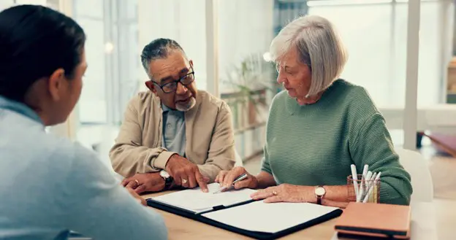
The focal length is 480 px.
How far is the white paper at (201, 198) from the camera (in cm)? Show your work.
Opposite edges: (146, 199), (255, 190)
Physical span: about 34.9 cm
Apparent span = sqrt((255 - 146)^2 + (199 - 190)^2) = 109 px
Distance from the camera = focal length * physical span / apparent span = 480 * 34.9 / 109 = 153.7 cm
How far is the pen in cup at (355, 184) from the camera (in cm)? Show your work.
Opposite edges: (353, 164), (357, 200)
Physical span: about 10.6 cm
Apparent span = sqrt((357 - 353)^2 + (200 - 164)^2) = 36 px
Distance from the camera = focal length * physical span / apparent span = 480 * 10.6 / 36 = 141.3 cm
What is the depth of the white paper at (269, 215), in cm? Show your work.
Opposite edges: (201, 215), (337, 208)
Physical span: about 37.8 cm
Apparent span = sqrt((337 - 201)^2 + (215 - 208)^2) = 136 px
Distance from the camera = focal length * physical span / apparent span = 480 * 37.8 / 136 = 133.4 cm
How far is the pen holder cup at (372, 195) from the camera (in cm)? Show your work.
Opposite edges: (346, 183), (379, 193)
Physical span: about 9.9 cm
Apparent span = sqrt((379 - 346)^2 + (193 - 183)^2) = 34 px
Distance from the camera = focal length * physical span / apparent span = 480 * 9.9 / 34 = 139.8 cm
